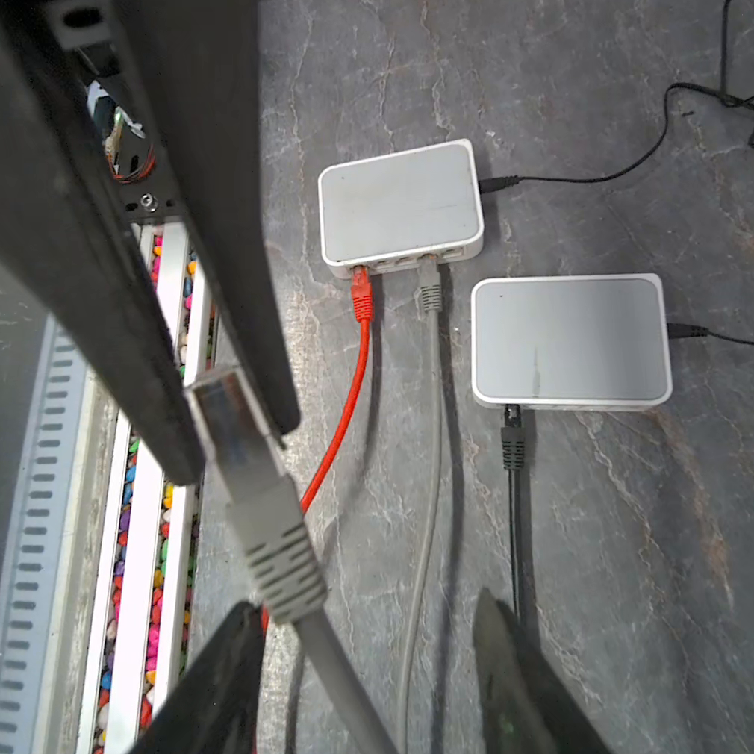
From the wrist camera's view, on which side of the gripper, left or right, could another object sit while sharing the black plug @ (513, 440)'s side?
right
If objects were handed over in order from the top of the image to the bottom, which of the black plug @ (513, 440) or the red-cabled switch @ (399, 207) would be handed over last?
the black plug
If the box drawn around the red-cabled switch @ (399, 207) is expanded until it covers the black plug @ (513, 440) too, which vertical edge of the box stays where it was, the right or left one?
left
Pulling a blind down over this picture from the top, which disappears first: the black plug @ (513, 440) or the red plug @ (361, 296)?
the red plug
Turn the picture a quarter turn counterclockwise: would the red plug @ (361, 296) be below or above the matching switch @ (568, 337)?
below
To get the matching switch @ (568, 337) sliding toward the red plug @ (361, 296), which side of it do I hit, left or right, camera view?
right
